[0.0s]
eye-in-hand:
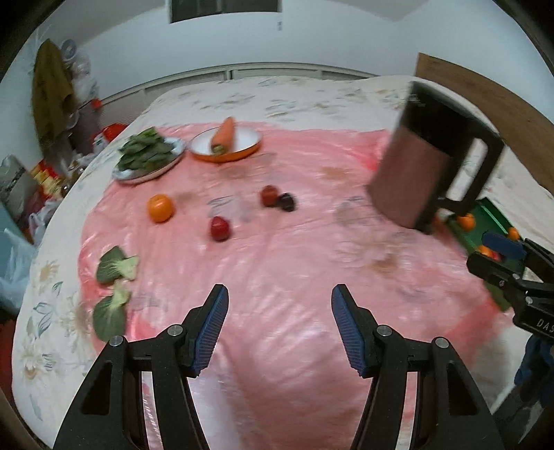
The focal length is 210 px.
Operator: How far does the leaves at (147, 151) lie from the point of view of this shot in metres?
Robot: 0.349 metres.
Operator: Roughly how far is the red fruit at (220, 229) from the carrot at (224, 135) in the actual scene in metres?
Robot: 0.246 metres.
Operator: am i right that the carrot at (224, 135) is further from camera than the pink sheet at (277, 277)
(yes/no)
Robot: Yes.
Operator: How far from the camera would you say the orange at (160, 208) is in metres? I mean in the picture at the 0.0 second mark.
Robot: 0.286 metres.
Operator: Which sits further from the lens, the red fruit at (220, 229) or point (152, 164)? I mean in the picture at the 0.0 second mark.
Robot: Point (152, 164).
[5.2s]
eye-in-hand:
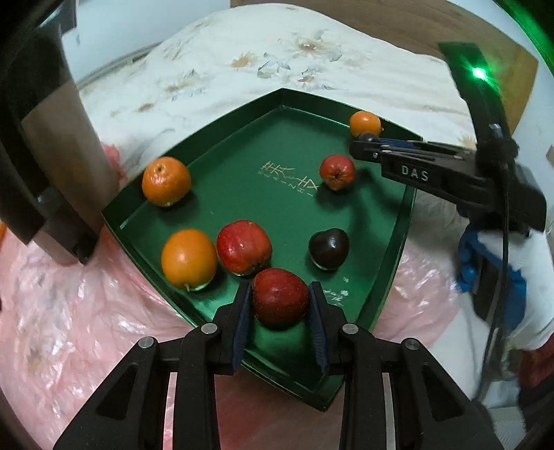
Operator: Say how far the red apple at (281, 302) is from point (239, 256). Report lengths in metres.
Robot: 0.037 metres.
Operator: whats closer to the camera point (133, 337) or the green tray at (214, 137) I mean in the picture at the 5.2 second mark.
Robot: Point (133, 337).
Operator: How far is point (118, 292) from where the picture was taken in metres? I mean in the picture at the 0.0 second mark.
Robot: 0.212 metres.
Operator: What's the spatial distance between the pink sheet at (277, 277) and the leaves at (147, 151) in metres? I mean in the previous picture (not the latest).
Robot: 0.357 metres.
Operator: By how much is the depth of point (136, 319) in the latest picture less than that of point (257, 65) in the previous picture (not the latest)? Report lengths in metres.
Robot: 1.296 metres.
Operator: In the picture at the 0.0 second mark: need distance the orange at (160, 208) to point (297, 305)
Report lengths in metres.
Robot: 0.239 metres.
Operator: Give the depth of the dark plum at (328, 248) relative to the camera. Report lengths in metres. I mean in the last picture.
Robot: 0.128 metres.
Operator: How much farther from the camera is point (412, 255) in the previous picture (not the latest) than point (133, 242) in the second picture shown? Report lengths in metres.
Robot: 0.117 metres.
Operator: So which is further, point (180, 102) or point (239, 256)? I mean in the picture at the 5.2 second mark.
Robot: Point (180, 102).
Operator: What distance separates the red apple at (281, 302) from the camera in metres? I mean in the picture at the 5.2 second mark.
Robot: 0.102 metres.
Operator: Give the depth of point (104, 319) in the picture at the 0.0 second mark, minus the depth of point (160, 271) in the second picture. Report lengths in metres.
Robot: 0.044 metres.
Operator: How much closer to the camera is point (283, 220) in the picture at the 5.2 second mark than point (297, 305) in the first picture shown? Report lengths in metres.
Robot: 0.053 metres.
